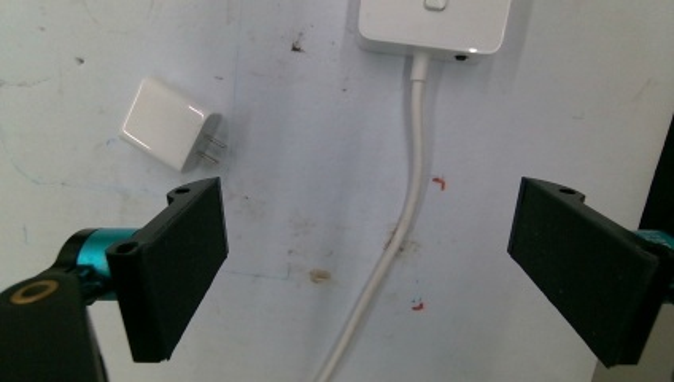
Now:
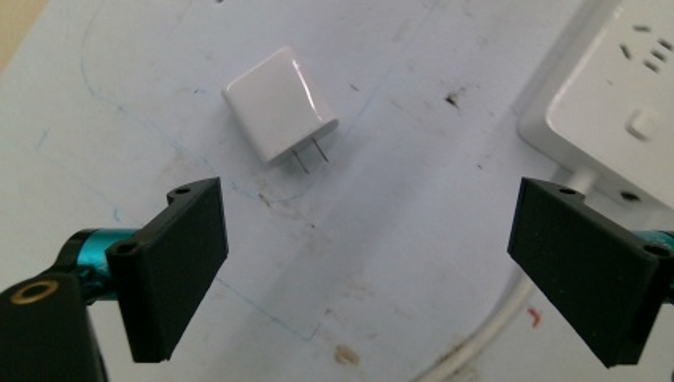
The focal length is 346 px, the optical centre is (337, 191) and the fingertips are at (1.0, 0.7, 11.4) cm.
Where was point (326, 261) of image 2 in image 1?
[270, 218]
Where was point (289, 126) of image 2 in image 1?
[181, 135]
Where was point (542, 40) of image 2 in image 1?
out of view
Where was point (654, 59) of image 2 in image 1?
out of view
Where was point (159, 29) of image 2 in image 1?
[52, 108]
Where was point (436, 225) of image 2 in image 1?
[334, 151]
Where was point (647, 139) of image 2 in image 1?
[443, 8]
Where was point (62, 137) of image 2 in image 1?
[38, 225]
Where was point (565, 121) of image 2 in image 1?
[375, 27]
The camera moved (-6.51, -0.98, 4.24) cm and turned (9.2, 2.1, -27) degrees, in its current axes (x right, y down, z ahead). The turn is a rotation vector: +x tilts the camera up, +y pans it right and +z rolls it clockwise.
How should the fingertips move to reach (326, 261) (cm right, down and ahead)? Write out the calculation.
In image 1: (270, 218)
Lens distortion: small
Without the rotation = (270, 218) rotated by (-9.2, -2.1, 27) degrees = (238, 236)
Disparity in x = 238 - 326 = -88 px
Pixels from centre = 238 - 337 = -99 px
Depth = (focal length · move right - pixels from centre · move ahead) / disparity = (346 · (-6.51) - (-99) · 4.24) / (-88) = (-2252.46 - (-419.76)) / (-88) = -1832.7 / (-88) = 20.8 cm
Right of the camera = (x - centre x) · depth / focal length = (326 - 337) · 20.8 / 346 = -0.7 cm
Down from the camera = (y - centre y) · depth / focal length = (261 - 191) · 20.8 / 346 = 4.2 cm
Offset = (right, down, depth) - fingertips = (-0.7, 4.2, 20.8) - (1.0, 0.7, 11.4) = (-1.7, 3.5, 9.4) cm
Between the fingers? no
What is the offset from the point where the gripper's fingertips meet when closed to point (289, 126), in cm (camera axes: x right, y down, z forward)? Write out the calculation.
In image 1: (181, 135)
Lens distortion: small
Without the rotation = (181, 135) rotated by (-9.2, -2.1, 27) degrees = (200, 122)
Disparity in x = 200 - 289 = -89 px
Pixels from centre = 200 - 337 = -137 px
Depth = (focal length · move right - pixels from centre · move ahead) / disparity = (346 · (-6.51) - (-137) · 4.24) / (-89) = (-2252.46 - (-580.88)) / (-89) = -1671.58 / (-89) = 18.8 cm
Right of the camera = (x - centre x) · depth / focal length = (289 - 337) · 18.8 / 346 = -2.6 cm
Down from the camera = (y - centre y) · depth / focal length = (126 - 191) · 18.8 / 346 = -3.5 cm
Offset = (right, down, depth) - fingertips = (-2.6, -3.5, 18.8) - (1.0, 0.7, 11.4) = (-3.6, -4.2, 7.4) cm
Between the fingers? no
